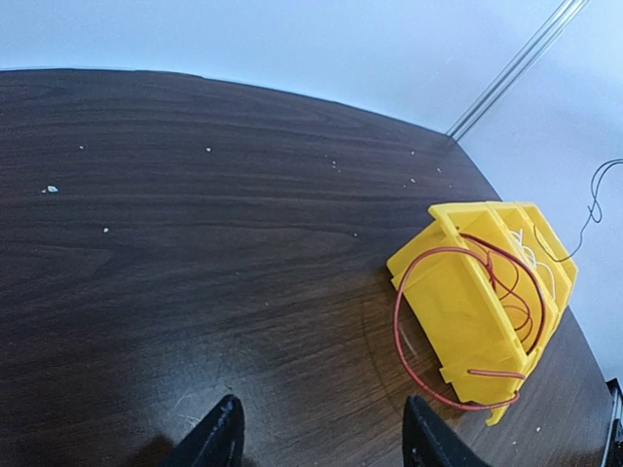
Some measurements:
If I wanted my jaws lined up with the yellow bin at (470, 325), how far would I slide sideways?
(A) right: 11.4 centimeters
(B) left: 11.4 centimeters
Answer: A
gripper pushed 20 centimeters where it points... still short of the yellow bin at (470, 325)?
(A) No
(B) Yes
Answer: A
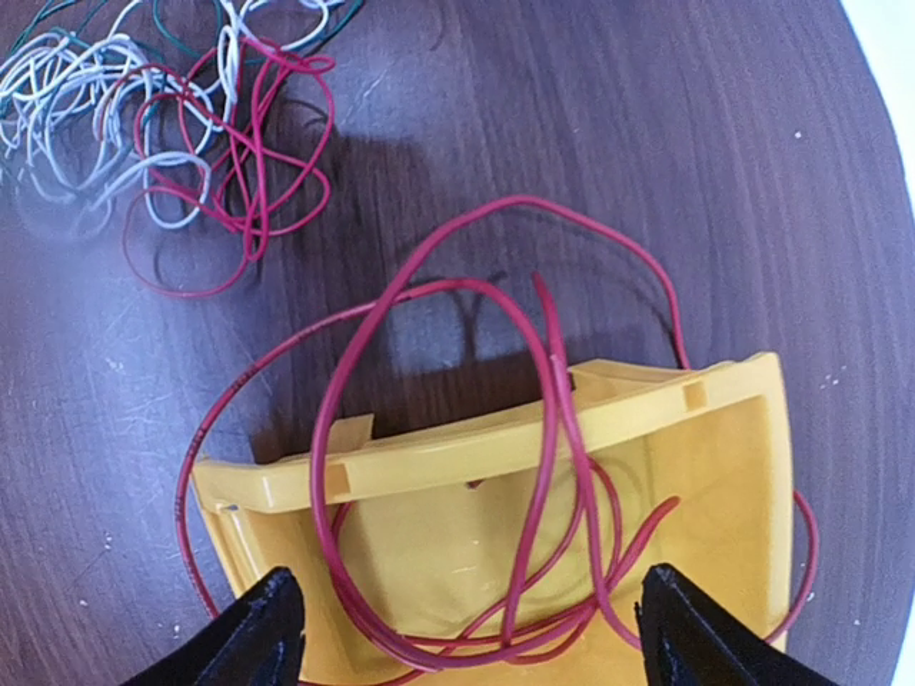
If I wanted my jaws lined up with the yellow bin at (701, 436), how far would I slide sideways?
(A) right: 8.0 centimeters
(B) left: 8.0 centimeters
Answer: A
gripper pushed 10 centimeters where it points... still short of the yellow bin at (701, 436)?
(A) Yes
(B) No
Answer: B
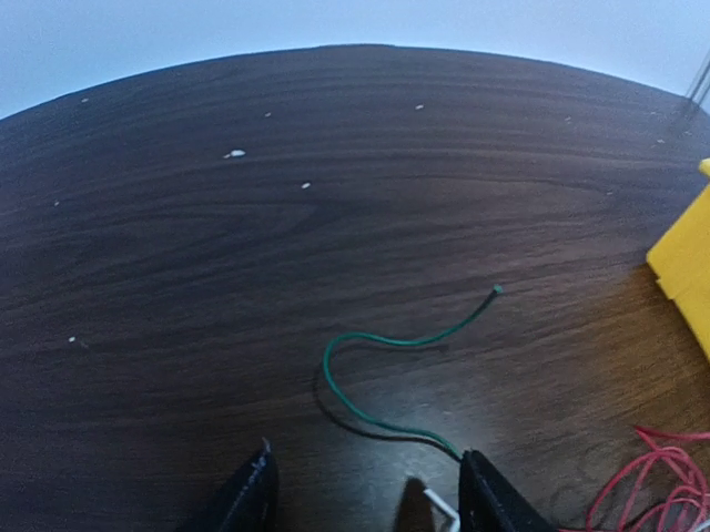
If I wanted my jaws lined up with the yellow bin at (679, 259), how far would I slide sideways?
(A) right: 17.5 centimeters
(B) left: 17.5 centimeters
Answer: A
gripper pushed 20 centimeters where it points... still short of the yellow bin at (679, 259)?
(A) Yes
(B) No
Answer: B
